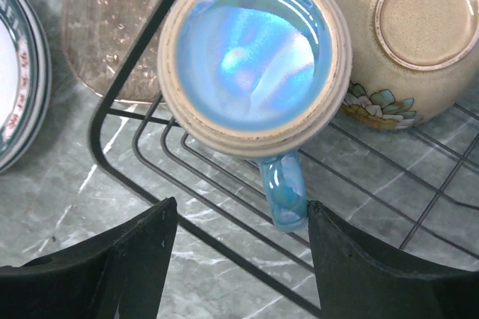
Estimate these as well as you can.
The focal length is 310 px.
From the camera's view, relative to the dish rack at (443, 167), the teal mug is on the left.
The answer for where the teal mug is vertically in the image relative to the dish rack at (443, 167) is up.
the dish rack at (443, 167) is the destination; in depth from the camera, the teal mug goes farther
